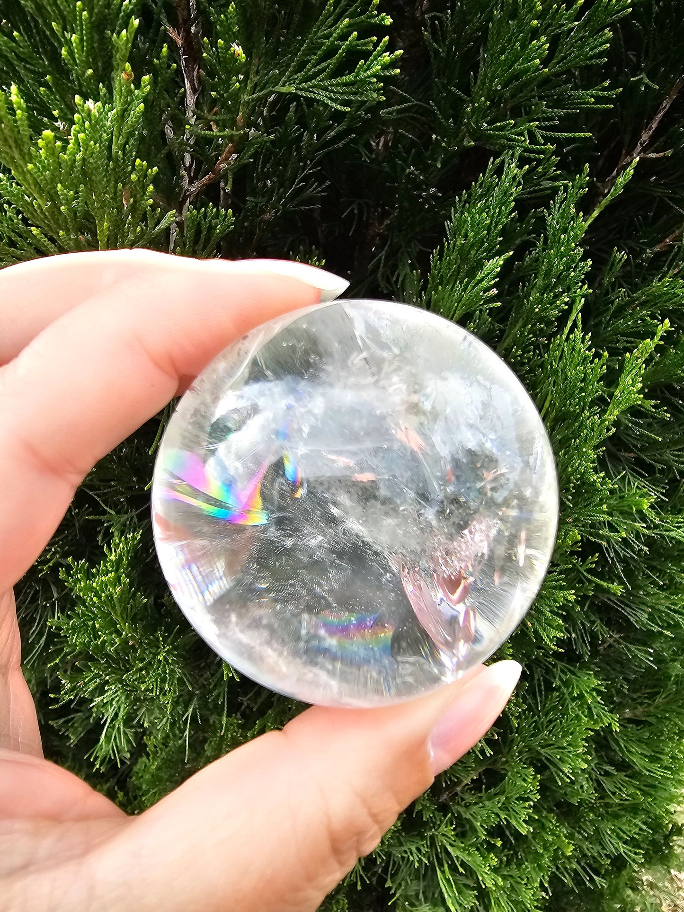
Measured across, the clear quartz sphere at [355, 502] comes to 6 cm.
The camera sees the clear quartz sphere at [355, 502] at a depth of 12 cm.
